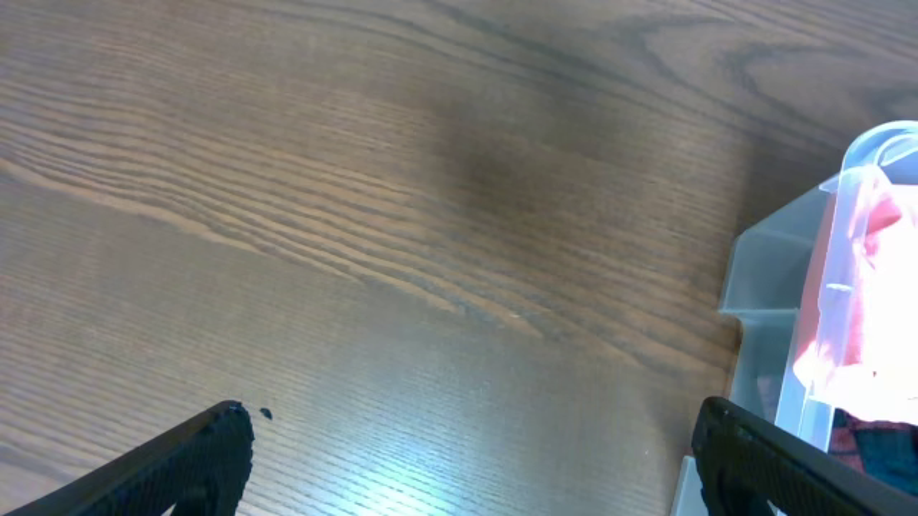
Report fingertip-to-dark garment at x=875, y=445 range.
11.0in
